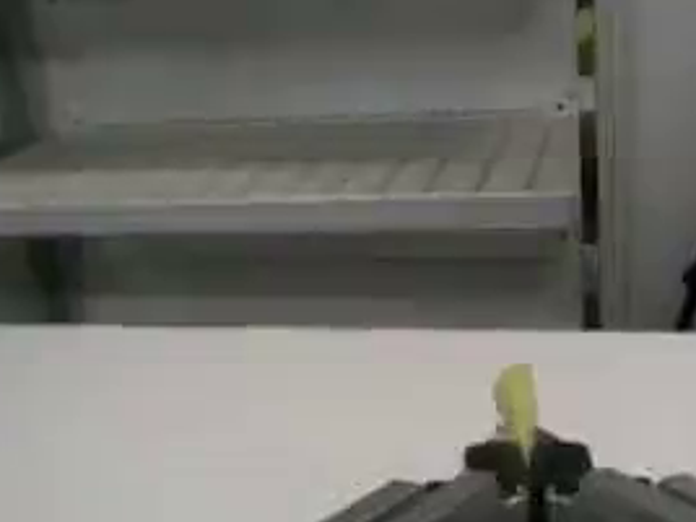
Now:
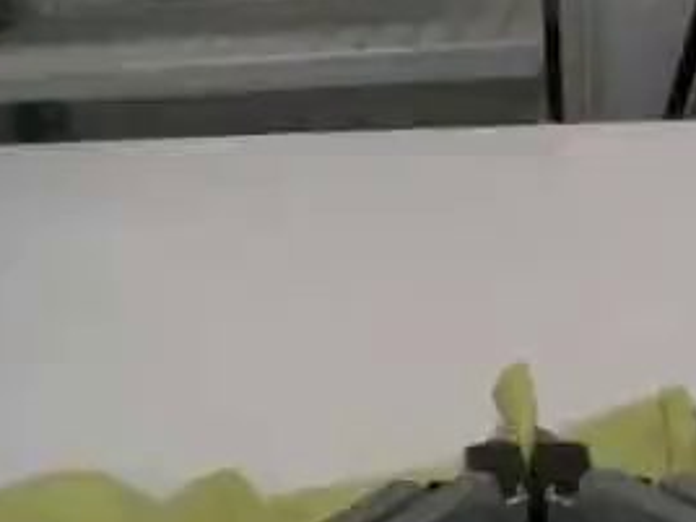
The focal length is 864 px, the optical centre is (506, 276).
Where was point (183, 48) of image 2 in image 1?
[200, 180]
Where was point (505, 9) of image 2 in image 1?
[534, 147]
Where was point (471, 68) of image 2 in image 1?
[501, 217]
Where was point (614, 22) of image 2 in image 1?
[646, 155]
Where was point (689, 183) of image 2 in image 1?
out of view
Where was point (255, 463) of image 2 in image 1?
out of view
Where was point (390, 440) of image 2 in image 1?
out of view
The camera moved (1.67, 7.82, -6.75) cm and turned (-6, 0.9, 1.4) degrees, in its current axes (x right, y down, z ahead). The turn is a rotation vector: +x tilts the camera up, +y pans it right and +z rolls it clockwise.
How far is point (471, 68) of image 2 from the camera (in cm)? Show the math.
In image 1: (501, 217)
Lens distortion: small
With the camera's turn undone = (501, 217) rotated by (6, -0.9, -1.4) degrees = (485, 125)
Parallax in y = 125 - 68 = 57 px
Pixels from centre = 125 - 276 = -151 px
Depth = (focal length * move down - pixels from centre * move ahead) / parallax = (864 * 7.82 - (-151) * (-6.75)) / 57 = (6756.48 - 1019.25) / 57 = 5737.23 / 57 = 100.7 cm
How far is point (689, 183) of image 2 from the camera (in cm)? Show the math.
In image 1: out of view, so can't triangulate
Estimated depth: about 47.6 cm
